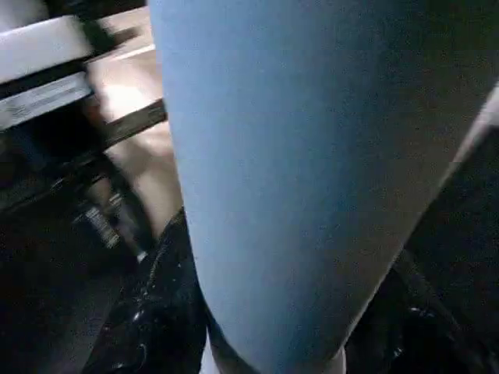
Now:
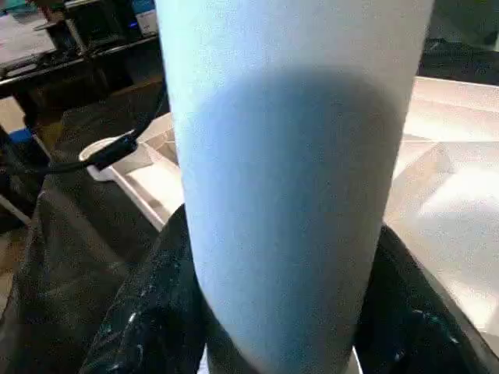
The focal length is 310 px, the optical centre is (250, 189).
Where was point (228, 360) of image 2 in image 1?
on the gripper
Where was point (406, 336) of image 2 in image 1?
on the gripper
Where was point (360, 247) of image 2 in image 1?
on the gripper
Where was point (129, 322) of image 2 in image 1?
on the gripper
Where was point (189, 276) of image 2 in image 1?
on the gripper
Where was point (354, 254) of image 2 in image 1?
on the gripper
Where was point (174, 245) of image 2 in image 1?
on the gripper
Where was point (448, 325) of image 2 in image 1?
on the gripper
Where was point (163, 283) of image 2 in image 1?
on the gripper
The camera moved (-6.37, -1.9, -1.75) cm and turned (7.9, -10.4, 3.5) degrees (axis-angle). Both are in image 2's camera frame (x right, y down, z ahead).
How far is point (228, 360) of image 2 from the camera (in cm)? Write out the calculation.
Same point in image 1: it moves with the camera, so can't triangulate
Depth by eye ≈ 7.5 cm
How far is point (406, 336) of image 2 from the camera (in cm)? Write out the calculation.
Same point in image 1: it moves with the camera, so can't triangulate
Depth by eye ≈ 6.4 cm
